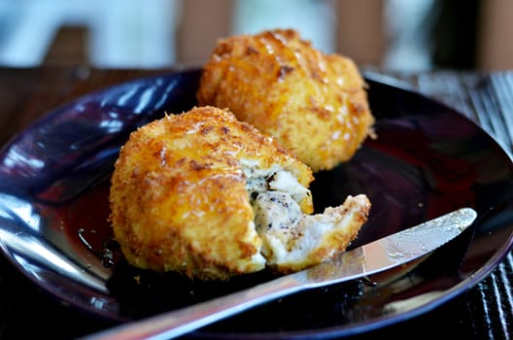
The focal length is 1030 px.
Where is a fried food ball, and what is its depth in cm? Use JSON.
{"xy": [219, 200], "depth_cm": 34.4}
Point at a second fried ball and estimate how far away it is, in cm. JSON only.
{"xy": [290, 93], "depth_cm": 41.7}
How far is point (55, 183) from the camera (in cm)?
40.8
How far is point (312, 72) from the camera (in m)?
0.428
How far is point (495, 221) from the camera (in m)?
0.370
